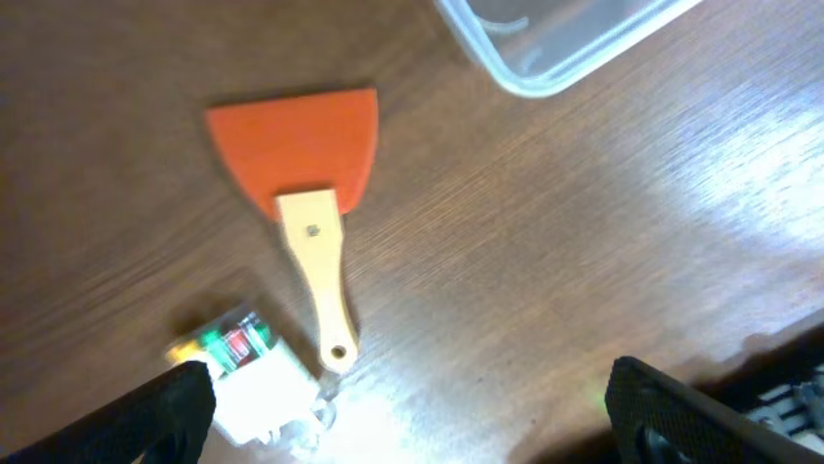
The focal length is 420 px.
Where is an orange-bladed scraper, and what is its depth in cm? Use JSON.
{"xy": [296, 142], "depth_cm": 24.2}
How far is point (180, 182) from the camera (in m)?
0.26
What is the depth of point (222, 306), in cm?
28.6
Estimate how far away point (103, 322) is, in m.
0.29
